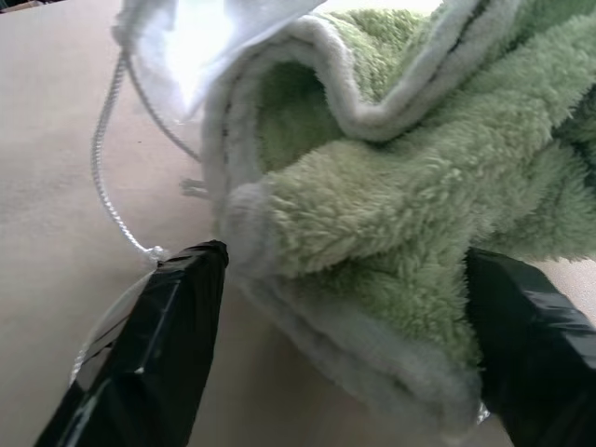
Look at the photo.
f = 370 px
Find the distance between the spot at pixel x=545, y=320 and the camera. Tell me briefly. Roughly 0.062m from the viewpoint.
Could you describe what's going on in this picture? A fluffy green cloth with a pale grey border is bunched up between two black gripper fingers, above a plain beige surface. At the upper left there is a translucent whitish item, with thin white cord hanging nearby.
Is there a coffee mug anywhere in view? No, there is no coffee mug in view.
Camera distance of the towel at x=400, y=224? Tell me briefly. Approximately 0.073m.
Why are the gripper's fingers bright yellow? The gripper's fingers are actually black, not yellow.
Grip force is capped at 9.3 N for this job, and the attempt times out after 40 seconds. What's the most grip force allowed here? 9.3 N
